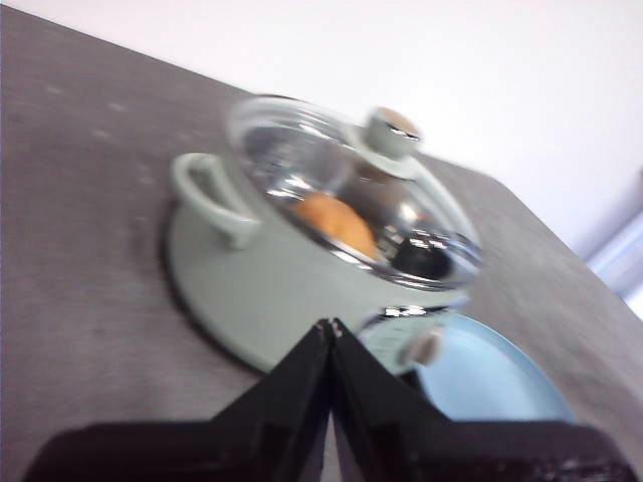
Q1. Would the gripper still be short of the orange-brown potato at pixel x=337, y=222 after advancing 50 cm in the direction it points? Write 1 for yes and 0 for no.
A1. 0

